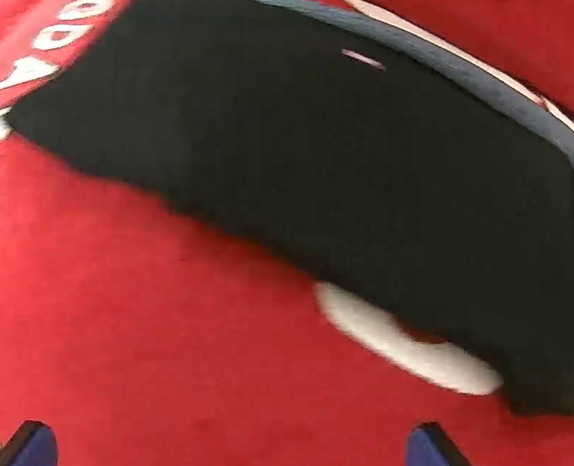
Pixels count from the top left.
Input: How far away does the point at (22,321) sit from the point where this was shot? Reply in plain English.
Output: 7.3 inches from the camera.
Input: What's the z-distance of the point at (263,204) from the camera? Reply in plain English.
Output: I'd say 8.7 inches.
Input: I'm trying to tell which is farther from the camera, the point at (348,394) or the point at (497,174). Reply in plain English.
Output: Probably the point at (497,174).
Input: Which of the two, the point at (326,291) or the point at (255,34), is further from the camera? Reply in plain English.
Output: I think the point at (255,34).
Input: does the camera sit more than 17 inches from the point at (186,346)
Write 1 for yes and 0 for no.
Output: 0
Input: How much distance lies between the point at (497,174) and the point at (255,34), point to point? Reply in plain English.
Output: Just about 6.9 inches.
